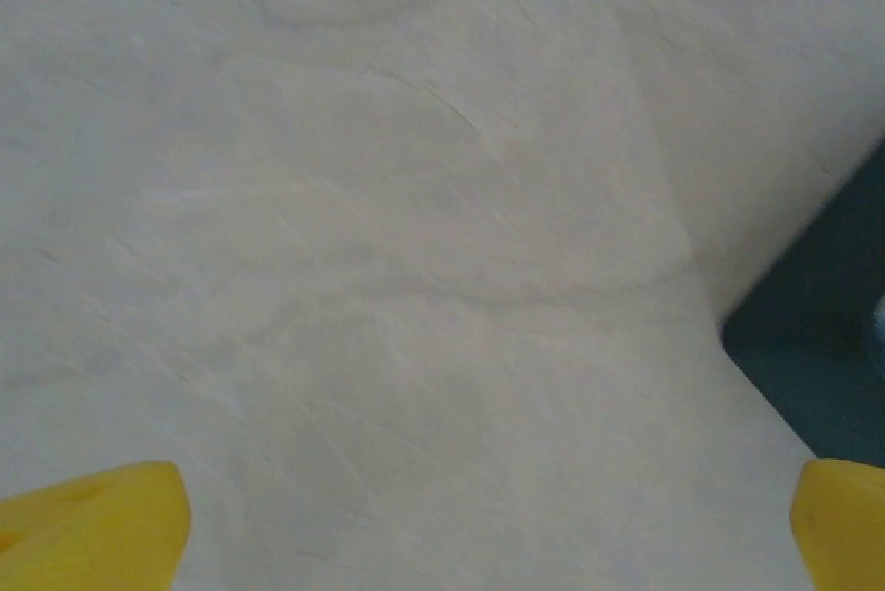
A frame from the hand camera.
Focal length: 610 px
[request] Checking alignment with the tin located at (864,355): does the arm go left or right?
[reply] Right
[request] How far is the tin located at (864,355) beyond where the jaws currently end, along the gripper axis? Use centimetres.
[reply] 8.3 centimetres
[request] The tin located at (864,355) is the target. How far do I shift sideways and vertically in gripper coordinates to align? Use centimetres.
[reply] Right: 11.4 centimetres; down: 3.2 centimetres
